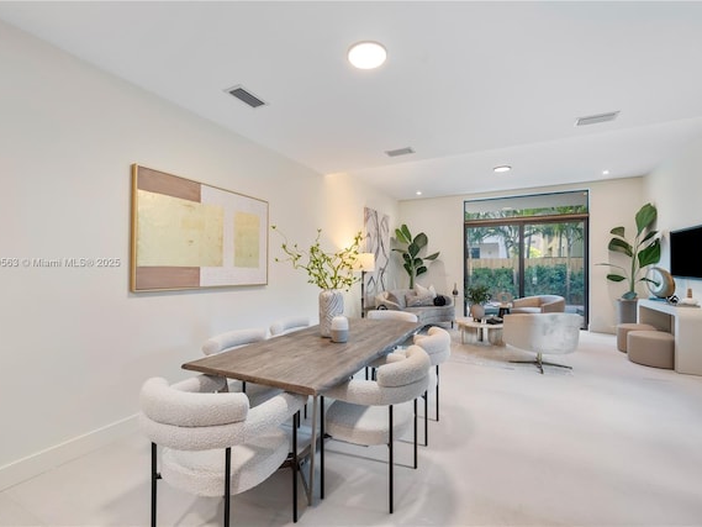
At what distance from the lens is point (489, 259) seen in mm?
6987

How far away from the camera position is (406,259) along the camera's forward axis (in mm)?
7233

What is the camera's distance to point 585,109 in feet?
8.48

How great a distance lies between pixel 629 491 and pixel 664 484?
0.25 m

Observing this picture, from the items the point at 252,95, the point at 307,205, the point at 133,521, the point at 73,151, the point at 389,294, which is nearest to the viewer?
the point at 133,521

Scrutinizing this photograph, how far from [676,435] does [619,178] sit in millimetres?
5054

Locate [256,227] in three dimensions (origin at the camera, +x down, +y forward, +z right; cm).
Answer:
(-37, 339, -98)

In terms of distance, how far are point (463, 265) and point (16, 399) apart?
22.5ft

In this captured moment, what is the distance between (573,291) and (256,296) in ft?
20.0

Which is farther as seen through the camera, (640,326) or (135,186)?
(640,326)

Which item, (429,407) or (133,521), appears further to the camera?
(429,407)

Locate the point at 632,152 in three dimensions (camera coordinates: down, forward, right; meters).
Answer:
(-1.53, 4.39, 3.87)

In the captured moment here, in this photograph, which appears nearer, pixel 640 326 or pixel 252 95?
pixel 252 95

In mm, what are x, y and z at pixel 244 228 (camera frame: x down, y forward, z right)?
(-345, 3248, -1055)

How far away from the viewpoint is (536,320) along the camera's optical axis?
3682 mm

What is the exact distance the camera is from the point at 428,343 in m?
1.94

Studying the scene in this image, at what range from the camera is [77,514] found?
1612 millimetres

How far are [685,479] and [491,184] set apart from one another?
17.0 feet

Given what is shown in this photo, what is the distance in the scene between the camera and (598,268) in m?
5.97

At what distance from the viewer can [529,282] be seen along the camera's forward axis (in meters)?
6.63

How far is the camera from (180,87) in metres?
2.39

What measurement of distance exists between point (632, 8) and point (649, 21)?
18cm

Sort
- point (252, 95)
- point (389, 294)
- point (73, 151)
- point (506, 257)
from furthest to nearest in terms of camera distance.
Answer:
point (506, 257), point (389, 294), point (252, 95), point (73, 151)
